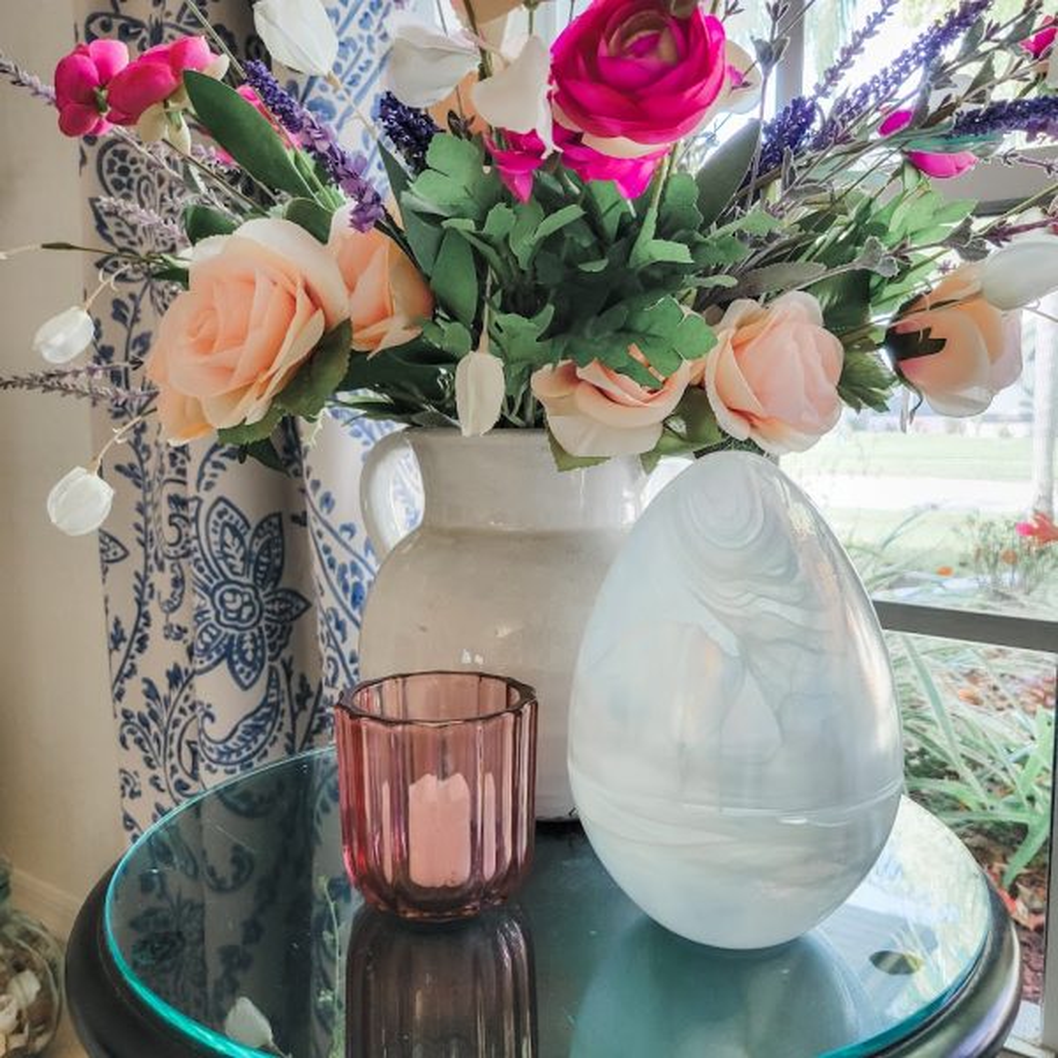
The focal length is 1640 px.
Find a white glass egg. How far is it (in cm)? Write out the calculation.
Position in the image: (736, 713)
Endpoints: (729, 452), (743, 946)
Span in pixels = sqrt((743 - 729)^2 + (946 - 452)^2) = 494 px
Real span ≈ 19.4 cm
Distance = focal length * real span / span in pixels = 1640 * 19.4 / 494 = 64.4 cm
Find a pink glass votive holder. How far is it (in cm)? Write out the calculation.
Position in the image: (438, 790)
Endpoints: (432, 917), (441, 672)
Span in pixels = sqrt((441 - 432)^2 + (917 - 672)^2) = 245 px
Real span ≈ 10.4 cm
Distance = focal length * real span / span in pixels = 1640 * 10.4 / 245 = 69.6 cm
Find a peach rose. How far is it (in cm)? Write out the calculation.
Position in the image: (242, 327)
Endpoints: (164, 432), (309, 235)
Span in pixels = sqrt((309 - 164)^2 + (432 - 235)^2) = 245 px
Real span ≈ 10.1 cm
Distance = focal length * real span / span in pixels = 1640 * 10.1 / 245 = 67.6 cm
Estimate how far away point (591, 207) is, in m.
0.695
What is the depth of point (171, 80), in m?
0.740
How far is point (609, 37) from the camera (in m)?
0.588
